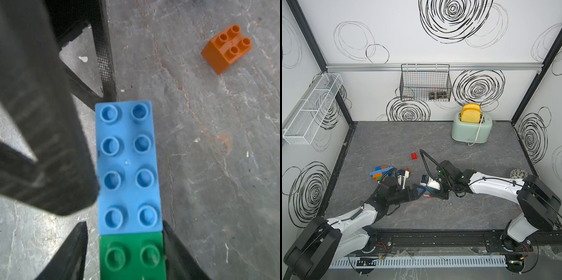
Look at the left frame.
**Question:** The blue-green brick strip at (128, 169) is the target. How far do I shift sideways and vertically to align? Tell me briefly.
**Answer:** Roughly 0.3 cm right and 3.9 cm up.

